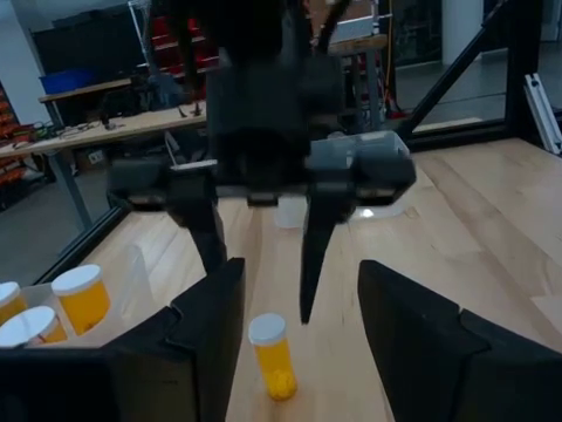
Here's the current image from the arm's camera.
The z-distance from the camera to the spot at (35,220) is 3.5m.
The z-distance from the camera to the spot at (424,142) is 0.7m.
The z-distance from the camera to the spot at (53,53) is 4.2m.
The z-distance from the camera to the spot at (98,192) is 3.5m.
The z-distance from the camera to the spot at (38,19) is 4.3m.
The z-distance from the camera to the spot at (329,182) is 0.2m.
